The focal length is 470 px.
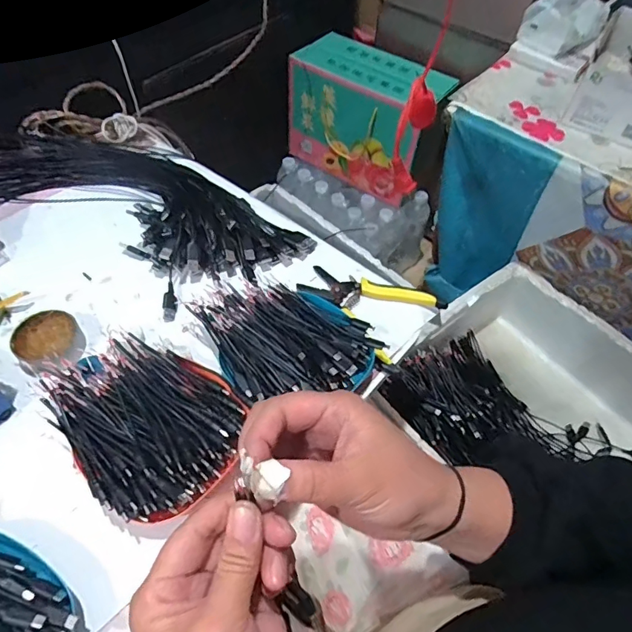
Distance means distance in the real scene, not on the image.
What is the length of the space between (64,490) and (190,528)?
0.237m

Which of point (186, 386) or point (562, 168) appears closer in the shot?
point (186, 386)

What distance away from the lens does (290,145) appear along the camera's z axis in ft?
3.705

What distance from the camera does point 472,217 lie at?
2.833 feet

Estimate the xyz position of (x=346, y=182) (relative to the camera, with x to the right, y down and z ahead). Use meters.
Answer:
(0.072, -0.315, 1.100)

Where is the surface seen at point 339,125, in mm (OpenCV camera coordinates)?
(51, -408, 1003)

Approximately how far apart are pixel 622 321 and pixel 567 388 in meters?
0.160

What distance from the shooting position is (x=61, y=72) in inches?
25.48

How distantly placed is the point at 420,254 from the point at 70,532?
1005 millimetres

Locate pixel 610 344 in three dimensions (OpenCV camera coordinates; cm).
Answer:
(50.6, 4.8, 80.3)

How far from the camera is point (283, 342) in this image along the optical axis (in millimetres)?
459

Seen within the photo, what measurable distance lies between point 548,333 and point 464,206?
0.971 ft

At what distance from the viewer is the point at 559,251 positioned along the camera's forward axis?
0.799 m

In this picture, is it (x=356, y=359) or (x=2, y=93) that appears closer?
(x=356, y=359)

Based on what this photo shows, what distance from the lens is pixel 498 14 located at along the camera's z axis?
846 millimetres

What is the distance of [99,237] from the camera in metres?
0.596

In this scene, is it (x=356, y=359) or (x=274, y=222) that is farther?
(x=274, y=222)

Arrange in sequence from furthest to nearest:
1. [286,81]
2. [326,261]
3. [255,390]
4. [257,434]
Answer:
[286,81] → [326,261] → [255,390] → [257,434]

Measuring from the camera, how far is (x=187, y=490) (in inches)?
14.83

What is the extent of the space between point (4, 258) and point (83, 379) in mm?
258

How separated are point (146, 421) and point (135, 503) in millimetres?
68

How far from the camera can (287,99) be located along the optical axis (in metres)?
1.064

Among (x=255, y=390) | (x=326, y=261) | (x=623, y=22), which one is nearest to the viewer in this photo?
(x=255, y=390)
